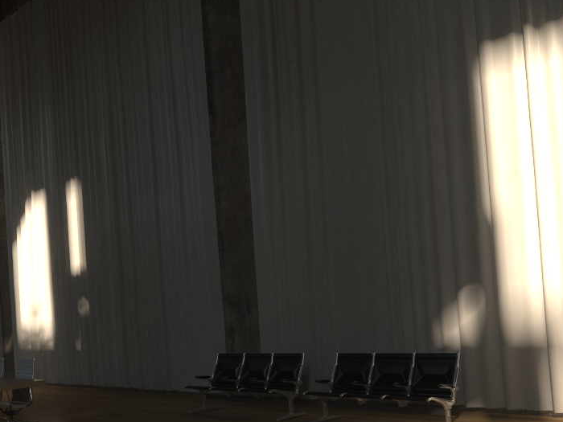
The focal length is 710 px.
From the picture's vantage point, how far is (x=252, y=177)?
11284 millimetres

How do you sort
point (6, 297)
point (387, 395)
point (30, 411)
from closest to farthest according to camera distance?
point (387, 395) → point (30, 411) → point (6, 297)

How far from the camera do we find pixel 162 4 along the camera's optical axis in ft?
43.1

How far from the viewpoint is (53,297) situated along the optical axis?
15.7 m

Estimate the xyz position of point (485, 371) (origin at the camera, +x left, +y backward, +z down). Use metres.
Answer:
(-2.44, -8.22, 1.92)

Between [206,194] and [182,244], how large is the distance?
103 cm

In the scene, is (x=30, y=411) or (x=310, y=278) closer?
(x=310, y=278)

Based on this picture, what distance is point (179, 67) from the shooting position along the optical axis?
41.7 ft

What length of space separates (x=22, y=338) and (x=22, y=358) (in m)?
7.38

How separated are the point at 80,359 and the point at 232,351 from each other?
15.6 ft

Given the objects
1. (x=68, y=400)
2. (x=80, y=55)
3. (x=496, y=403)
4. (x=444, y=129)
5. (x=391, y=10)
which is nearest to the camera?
(x=496, y=403)

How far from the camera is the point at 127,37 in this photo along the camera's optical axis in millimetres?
13848

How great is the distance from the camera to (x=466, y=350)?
841 centimetres

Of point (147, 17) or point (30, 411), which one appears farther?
point (147, 17)

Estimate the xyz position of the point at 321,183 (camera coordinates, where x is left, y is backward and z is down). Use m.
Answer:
(-0.58, -10.23, -0.38)

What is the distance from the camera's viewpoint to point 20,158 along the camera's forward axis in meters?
16.9

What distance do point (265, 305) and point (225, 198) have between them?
207cm

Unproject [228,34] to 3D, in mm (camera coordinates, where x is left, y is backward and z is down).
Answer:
(857, -12093, -2882)

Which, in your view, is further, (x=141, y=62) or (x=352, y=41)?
(x=141, y=62)

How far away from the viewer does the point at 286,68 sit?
1088 cm

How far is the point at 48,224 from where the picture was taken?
15895 mm

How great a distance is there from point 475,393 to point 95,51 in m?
10.3

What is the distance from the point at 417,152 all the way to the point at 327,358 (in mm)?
3208
